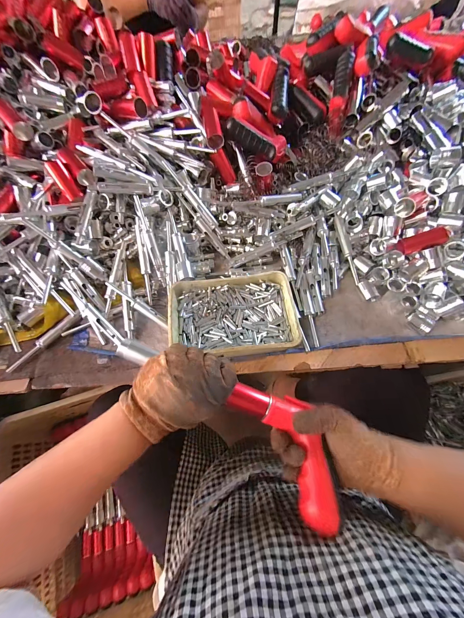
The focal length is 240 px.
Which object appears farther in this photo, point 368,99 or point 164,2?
point 164,2

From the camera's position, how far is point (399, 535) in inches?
9.42

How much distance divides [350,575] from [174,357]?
24.1 centimetres

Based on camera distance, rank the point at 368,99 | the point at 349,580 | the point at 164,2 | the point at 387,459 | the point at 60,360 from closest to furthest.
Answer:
the point at 349,580 < the point at 387,459 < the point at 60,360 < the point at 368,99 < the point at 164,2

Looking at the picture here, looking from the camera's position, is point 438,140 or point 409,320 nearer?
point 409,320

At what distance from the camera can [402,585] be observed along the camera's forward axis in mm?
179

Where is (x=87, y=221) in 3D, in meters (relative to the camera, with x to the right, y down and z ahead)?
(-0.248, -0.149, 0.428)

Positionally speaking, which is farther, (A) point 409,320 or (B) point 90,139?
(B) point 90,139

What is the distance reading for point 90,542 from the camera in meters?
0.705

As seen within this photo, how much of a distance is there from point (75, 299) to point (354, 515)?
0.491 meters

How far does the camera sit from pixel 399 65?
22.22 inches

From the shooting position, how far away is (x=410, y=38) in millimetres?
533

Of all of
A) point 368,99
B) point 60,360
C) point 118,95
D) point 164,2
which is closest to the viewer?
point 60,360

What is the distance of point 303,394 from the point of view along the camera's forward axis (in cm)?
68.2

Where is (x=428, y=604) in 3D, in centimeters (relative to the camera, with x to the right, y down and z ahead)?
(14.0, 21.1, 16.6)

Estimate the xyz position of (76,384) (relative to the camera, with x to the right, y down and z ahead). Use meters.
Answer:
(-0.248, 0.122, 0.388)

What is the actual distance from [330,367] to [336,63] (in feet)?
2.041

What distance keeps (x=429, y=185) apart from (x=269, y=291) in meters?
0.345

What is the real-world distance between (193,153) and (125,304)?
32.2cm

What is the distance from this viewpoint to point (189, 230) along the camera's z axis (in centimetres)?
48.5

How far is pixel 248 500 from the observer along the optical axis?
1.001 ft

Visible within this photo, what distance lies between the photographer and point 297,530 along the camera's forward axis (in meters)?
0.237

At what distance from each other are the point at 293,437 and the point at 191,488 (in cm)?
30.2
